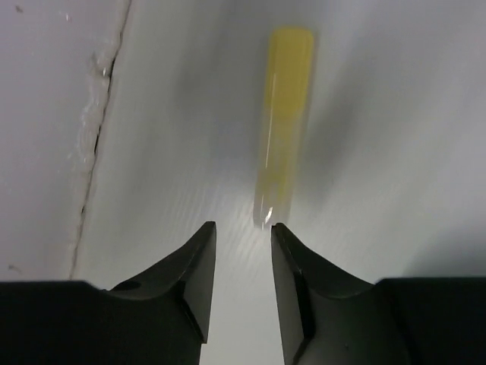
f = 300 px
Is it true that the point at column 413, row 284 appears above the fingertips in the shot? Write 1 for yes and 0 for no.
0
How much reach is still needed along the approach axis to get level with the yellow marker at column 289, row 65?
3.2 inches
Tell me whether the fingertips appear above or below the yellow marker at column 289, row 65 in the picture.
below
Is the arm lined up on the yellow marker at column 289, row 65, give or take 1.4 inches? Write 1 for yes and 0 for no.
0
